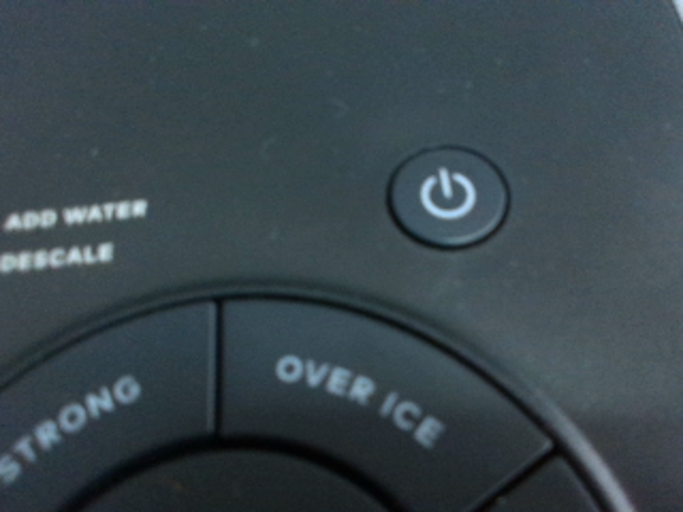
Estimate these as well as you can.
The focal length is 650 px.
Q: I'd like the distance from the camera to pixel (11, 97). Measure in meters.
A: Depth: 0.076 meters.
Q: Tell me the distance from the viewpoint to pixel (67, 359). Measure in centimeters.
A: 6.0 centimeters, roughly.
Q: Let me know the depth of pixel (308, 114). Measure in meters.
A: It's roughly 0.073 meters from the lens.
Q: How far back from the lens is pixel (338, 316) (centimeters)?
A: It's roughly 6.1 centimeters from the lens.
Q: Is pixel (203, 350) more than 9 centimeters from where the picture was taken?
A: no
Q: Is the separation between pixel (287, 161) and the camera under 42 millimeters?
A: no
